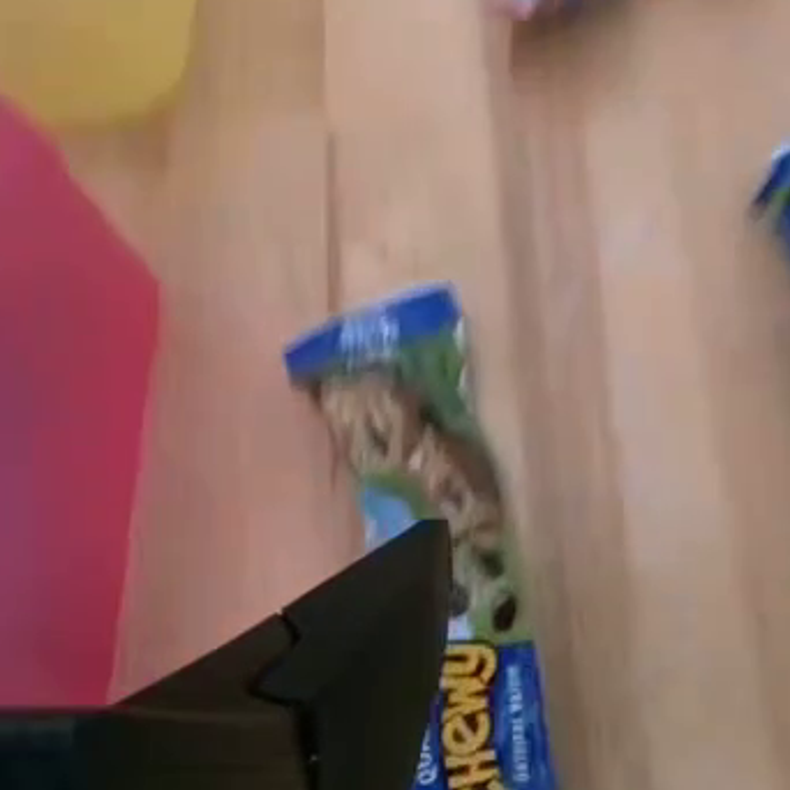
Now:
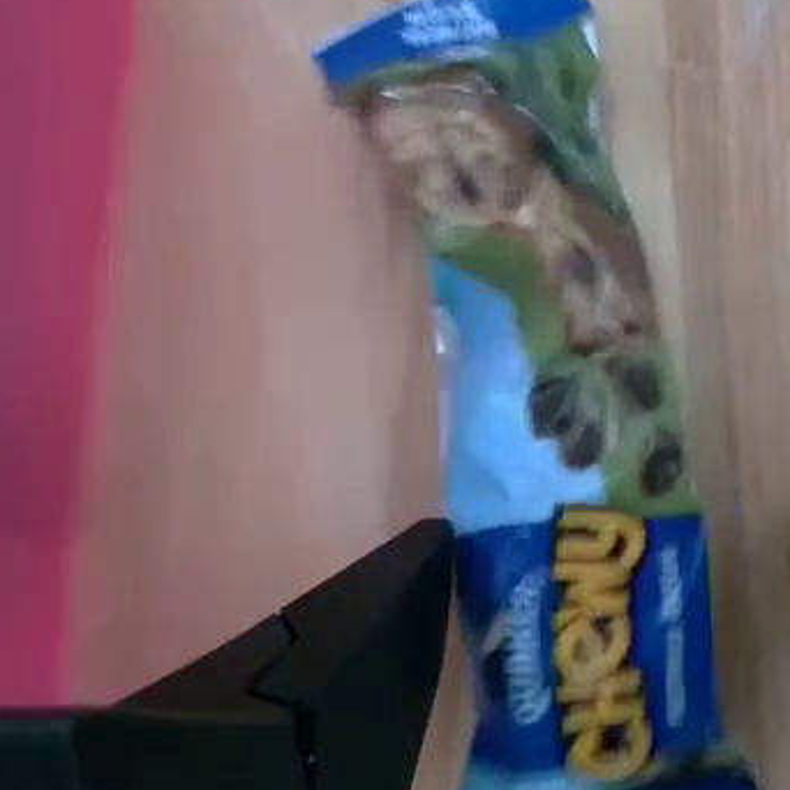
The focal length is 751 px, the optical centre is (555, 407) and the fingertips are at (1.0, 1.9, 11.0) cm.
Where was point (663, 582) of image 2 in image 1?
[510, 688]
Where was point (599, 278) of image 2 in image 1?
[463, 496]
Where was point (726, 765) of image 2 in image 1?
out of view
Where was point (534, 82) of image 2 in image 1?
[421, 373]
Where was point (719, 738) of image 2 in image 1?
out of view
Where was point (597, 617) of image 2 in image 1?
[468, 713]
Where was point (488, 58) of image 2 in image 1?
[393, 359]
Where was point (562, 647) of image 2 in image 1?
[447, 733]
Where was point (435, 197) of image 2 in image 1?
[361, 452]
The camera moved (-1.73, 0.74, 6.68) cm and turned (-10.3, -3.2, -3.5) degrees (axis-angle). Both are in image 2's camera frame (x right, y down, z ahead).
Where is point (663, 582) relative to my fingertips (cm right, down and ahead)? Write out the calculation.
Same point in image 1: (510, 688)
Lens distortion: small
Corrected for the turn = (510, 688) rotated by (10.3, 3.2, 3.5) degrees = (541, 540)
Shift in x = 541 − 663 = -122 px
Pixels from centre = 541 − 555 = -14 px
Depth = (focal length × move right − pixels from centre × move ahead) ÷ shift = (751 × (-1.73) − (-14) × 6.68) ÷ (-122) = (-1299.23 − (-93.52)) ÷ (-122) = -1205.71 ÷ (-122) = 9.9 cm
Right of the camera = (x − centre x) × depth ÷ focal length = (663 − 555) × 9.9 ÷ 751 = 1.4 cm
Down from the camera = (y − centre y) × depth ÷ focal length = (582 − 407) × 9.9 ÷ 751 = 2.3 cm
From the fingertips = (right, down, depth) − fingertips = (1.4, 2.3, 9.9) − (1.0, 1.9, 11.0) = (0.4, 0.4, -1.1) cm
Between the fingers? yes
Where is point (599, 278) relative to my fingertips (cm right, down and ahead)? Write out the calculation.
Same point in image 1: (463, 496)
Lens distortion: small
Corrected for the turn = (463, 496) rotated by (10.3, 3.2, 3.5) degrees = (505, 356)
Shift in x = 505 − 599 = -94 px
Pixels from centre = 505 − 555 = -50 px
Depth = (focal length × move right − pixels from centre × move ahead) ÷ shift = (751 × (-1.73) − (-50) × 6.68) ÷ (-94) = (-1299.23 − (-334)) ÷ (-94) = -965.23 ÷ (-94) = 10.3 cm
Right of the camera = (x − centre x) × depth ÷ focal length = (599 − 555) × 10.3 ÷ 751 = 0.6 cm
Down from the camera = (y − centre y) × depth ÷ focal length = (278 − 407) × 10.3 ÷ 751 = -1.8 cm
From the fingertips = (right, down, depth) − fingertips = (0.6, -1.8, 10.3) − (1.0, 1.9, 11.0) = (-0.4, -3.7, -0.7) cm
Between the fingers? no
